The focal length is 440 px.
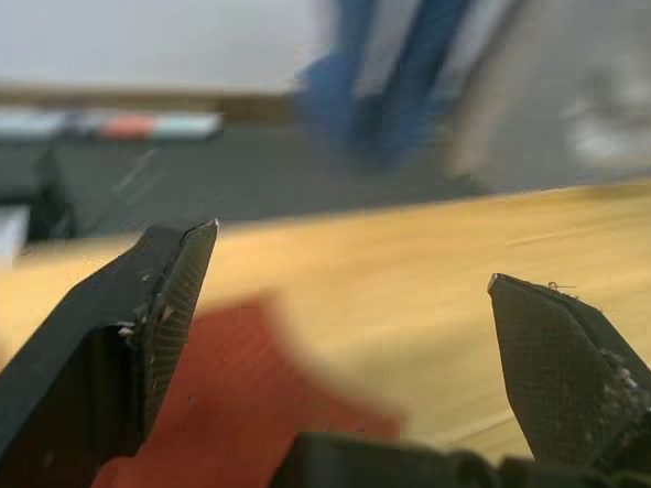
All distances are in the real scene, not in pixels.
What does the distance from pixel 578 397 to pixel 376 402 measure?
120mm

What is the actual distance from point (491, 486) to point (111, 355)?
0.174 feet

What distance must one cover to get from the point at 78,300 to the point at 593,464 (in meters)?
0.082

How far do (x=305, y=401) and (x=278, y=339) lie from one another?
3.1 centimetres

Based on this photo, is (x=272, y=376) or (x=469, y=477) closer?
(x=469, y=477)

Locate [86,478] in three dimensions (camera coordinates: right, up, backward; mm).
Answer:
(-35, -34, -63)

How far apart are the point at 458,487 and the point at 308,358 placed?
0.145 metres

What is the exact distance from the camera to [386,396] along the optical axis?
182 millimetres

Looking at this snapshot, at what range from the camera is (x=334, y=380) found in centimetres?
18.6

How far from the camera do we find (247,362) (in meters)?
0.188

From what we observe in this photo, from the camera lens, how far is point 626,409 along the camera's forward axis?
61 mm

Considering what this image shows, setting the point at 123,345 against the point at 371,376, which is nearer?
the point at 123,345

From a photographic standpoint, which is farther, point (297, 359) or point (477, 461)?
point (297, 359)

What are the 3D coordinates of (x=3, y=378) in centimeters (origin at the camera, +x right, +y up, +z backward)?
(-4.2, -1.7, -5.6)

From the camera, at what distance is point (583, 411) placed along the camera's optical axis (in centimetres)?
6.9

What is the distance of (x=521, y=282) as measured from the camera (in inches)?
3.73

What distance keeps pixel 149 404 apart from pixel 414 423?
134mm

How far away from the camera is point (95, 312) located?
2.41 inches

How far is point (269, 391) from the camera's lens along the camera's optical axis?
0.180 m

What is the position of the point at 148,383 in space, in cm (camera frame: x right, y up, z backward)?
(-2.7, -2.1, -6.5)

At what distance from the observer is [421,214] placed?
0.779 feet
